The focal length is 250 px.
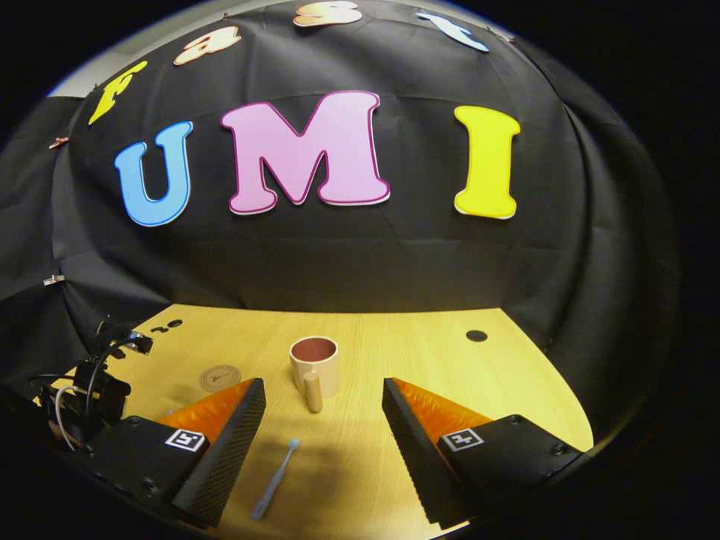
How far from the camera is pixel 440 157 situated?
463 mm

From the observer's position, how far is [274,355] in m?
0.46

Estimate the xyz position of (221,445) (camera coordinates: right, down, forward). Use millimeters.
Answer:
(-48, 76, 56)

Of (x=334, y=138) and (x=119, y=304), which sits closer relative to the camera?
(x=334, y=138)

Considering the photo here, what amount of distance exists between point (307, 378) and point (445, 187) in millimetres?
496

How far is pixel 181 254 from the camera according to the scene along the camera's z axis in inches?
21.51

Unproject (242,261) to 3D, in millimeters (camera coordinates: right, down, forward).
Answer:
(-297, -27, 562)

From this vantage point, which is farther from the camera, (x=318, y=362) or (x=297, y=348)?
(x=297, y=348)

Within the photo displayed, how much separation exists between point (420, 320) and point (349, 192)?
0.39 m

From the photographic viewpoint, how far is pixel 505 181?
1.545 ft

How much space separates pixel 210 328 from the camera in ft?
1.85

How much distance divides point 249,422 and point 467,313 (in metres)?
0.63

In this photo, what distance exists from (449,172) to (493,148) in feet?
0.50

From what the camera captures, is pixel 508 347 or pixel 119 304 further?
pixel 119 304

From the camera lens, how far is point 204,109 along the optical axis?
376 mm

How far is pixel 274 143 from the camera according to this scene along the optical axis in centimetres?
43.0

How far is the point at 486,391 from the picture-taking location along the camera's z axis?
1.066ft

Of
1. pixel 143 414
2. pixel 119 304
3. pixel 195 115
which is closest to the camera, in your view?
pixel 143 414

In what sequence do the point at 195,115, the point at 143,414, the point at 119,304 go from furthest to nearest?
the point at 119,304 → the point at 195,115 → the point at 143,414

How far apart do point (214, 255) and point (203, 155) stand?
301 millimetres

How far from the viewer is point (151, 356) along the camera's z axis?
0.39m

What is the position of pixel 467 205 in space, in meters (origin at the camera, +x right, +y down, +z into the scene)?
(0.253, -0.168, 0.501)

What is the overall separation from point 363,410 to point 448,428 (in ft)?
0.97
